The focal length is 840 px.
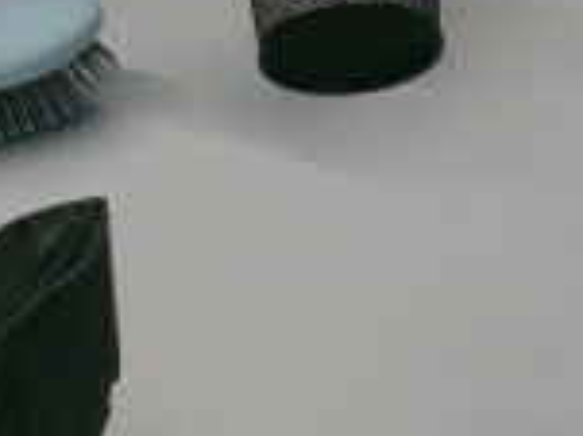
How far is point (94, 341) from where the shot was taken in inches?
3.46

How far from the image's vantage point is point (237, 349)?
0.232 meters

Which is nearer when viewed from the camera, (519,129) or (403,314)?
(403,314)

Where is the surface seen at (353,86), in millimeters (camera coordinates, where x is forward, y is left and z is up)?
(341, -26, 54)

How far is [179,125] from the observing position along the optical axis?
340 mm

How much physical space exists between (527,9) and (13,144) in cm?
23.6

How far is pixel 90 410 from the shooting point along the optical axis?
0.087m

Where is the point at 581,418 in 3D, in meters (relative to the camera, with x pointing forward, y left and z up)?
(0.195, -0.069, -0.048)

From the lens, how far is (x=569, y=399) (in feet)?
0.656

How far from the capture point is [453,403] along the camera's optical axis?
0.672ft

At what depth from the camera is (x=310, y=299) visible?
0.801 ft

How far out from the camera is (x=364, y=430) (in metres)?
0.203

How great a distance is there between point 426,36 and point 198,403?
194 millimetres

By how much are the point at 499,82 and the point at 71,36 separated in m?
0.169

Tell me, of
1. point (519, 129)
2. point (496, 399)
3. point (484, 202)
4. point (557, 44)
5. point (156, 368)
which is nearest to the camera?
point (496, 399)

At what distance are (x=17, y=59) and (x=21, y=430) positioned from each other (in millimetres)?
269

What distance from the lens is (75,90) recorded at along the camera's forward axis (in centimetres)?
34.8

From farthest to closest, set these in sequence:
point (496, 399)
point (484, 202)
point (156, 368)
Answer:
point (484, 202)
point (156, 368)
point (496, 399)

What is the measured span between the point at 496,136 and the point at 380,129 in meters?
0.044

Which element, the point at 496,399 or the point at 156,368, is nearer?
the point at 496,399

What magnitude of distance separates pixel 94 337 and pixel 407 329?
0.150 metres

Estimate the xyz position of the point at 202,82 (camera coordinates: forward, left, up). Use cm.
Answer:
(36.7, 3.8, 5.9)

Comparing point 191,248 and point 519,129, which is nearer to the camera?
point 191,248
